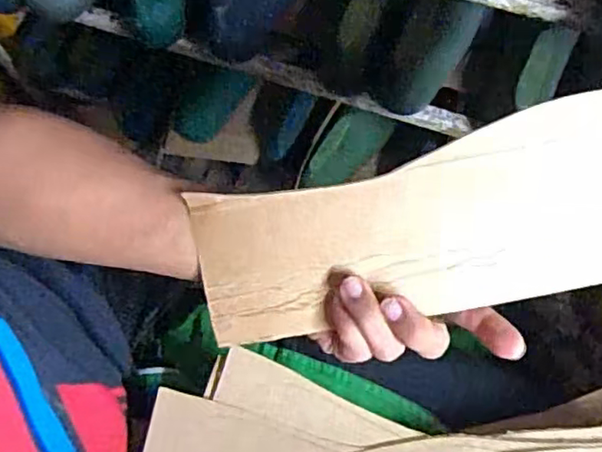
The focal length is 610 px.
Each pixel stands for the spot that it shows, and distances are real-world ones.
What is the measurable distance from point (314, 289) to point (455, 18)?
0.40 meters

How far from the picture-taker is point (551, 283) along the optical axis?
0.36 meters

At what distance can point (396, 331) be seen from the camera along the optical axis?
13.83 inches

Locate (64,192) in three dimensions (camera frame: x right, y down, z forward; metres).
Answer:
(-0.144, -0.022, 0.393)

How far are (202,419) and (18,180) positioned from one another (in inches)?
7.26

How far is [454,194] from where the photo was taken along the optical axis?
35.8 centimetres

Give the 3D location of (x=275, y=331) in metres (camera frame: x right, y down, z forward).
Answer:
(-0.015, 0.064, 0.385)

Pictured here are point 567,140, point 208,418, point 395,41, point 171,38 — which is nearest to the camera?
point 567,140

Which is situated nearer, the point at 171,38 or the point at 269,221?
the point at 269,221

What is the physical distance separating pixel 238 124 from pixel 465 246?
64.6 cm

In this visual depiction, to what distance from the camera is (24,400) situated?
33.2 cm

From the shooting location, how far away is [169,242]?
394 mm

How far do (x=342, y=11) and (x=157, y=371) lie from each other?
426 mm

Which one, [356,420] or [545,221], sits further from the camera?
[356,420]

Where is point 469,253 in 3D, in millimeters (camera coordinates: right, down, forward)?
(102, 17, 361)

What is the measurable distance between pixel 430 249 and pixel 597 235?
0.347 ft

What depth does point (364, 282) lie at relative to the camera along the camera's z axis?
0.36 metres

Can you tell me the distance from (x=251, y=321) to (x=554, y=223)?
0.20m

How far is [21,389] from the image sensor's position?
33.1cm

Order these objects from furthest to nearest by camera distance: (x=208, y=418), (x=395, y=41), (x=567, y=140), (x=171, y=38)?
(x=171, y=38), (x=395, y=41), (x=208, y=418), (x=567, y=140)

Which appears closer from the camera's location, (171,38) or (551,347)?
(171,38)

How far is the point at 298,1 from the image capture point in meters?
0.67

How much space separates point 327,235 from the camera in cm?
37.1
